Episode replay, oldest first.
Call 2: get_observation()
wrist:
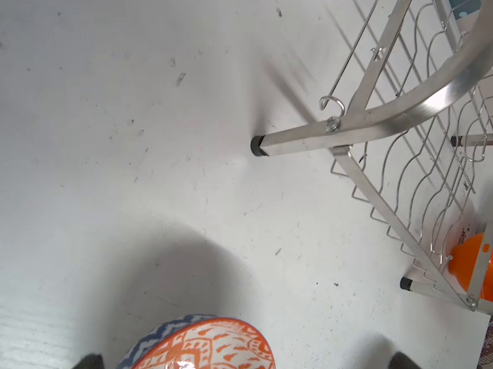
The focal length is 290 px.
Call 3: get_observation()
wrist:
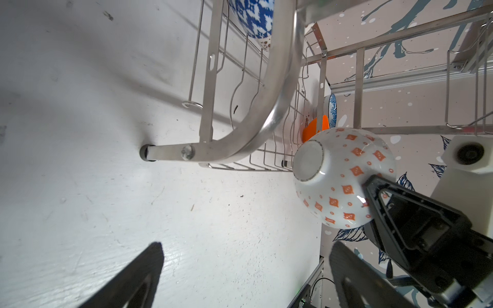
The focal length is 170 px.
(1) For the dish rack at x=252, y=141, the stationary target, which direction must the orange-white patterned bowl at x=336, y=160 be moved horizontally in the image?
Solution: left
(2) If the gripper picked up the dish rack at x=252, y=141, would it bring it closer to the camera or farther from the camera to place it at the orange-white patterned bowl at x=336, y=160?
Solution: farther
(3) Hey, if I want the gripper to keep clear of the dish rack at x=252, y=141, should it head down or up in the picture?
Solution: down
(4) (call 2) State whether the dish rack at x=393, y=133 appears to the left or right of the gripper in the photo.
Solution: right
